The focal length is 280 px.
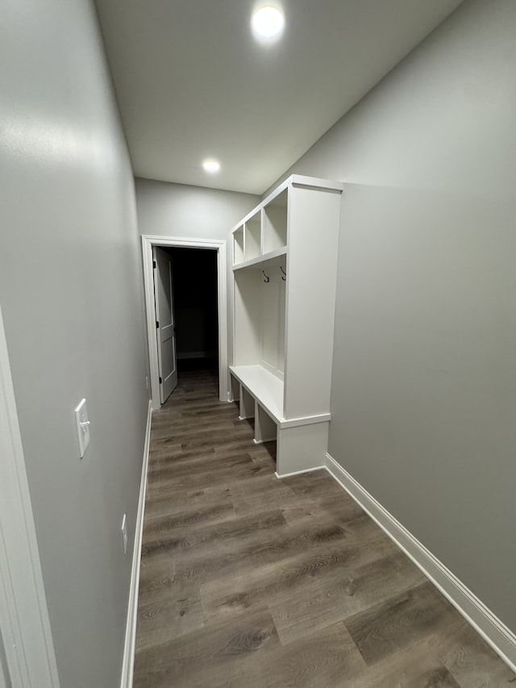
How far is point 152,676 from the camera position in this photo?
1070 mm

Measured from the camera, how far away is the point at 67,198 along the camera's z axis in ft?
2.34

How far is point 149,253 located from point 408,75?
272 cm

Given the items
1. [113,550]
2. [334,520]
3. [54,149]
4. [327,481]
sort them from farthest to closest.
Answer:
[327,481] > [334,520] > [113,550] > [54,149]

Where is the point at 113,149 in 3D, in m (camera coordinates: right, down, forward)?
(-0.81, -1.09, 1.55)

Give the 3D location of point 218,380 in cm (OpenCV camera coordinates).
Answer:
(-68, 62, 471)

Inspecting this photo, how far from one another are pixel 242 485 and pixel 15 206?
2.14 metres

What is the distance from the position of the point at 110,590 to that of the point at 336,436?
1.72 m

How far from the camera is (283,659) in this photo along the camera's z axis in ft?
3.67

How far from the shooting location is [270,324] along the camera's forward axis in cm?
310

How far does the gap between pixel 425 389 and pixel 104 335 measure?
1.56m

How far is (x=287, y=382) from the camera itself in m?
2.09

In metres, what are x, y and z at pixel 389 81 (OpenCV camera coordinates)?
(0.76, -1.52, 1.60)

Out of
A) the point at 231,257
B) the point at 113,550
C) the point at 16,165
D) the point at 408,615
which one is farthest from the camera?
the point at 231,257

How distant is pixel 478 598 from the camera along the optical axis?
1.25 metres

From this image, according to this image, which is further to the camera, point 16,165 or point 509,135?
point 509,135

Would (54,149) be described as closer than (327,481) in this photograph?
Yes

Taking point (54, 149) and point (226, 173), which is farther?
point (226, 173)

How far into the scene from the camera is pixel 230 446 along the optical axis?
266 cm

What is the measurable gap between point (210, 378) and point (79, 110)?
164 inches

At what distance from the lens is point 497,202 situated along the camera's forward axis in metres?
1.14

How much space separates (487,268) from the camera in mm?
1182

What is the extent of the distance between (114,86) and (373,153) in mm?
1660
